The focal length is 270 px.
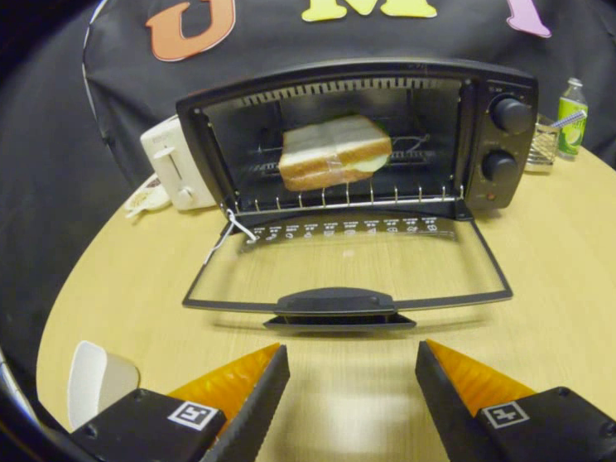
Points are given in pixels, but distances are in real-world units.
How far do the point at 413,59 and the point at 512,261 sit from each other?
0.812 ft

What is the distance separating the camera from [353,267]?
0.260 metres

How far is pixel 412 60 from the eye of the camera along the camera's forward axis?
164mm

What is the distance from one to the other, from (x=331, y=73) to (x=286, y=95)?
0.048m

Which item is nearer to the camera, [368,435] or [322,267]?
[368,435]

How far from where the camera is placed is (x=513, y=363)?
0.436 ft

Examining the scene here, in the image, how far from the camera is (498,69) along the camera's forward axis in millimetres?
143

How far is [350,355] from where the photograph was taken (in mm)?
182

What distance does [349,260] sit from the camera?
0.886ft

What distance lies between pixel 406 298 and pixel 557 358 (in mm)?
159

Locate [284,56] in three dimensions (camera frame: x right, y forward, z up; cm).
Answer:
(-8.8, 54.4, 51.7)

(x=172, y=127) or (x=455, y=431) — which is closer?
(x=455, y=431)

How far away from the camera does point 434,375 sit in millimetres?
97

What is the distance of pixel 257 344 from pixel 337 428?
104mm

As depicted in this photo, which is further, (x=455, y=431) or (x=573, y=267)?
(x=573, y=267)

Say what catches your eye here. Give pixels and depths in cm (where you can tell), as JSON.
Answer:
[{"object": "white toaster", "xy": [171, 166], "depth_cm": 35.0}, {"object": "toaster oven door", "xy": [347, 262], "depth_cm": 26.8}, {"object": "wire rack", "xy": [347, 191]}, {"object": "green bottle", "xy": [572, 140]}]

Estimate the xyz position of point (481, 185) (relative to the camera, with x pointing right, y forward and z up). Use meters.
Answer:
(0.176, 0.230, 0.058)

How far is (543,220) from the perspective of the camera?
0.246 meters
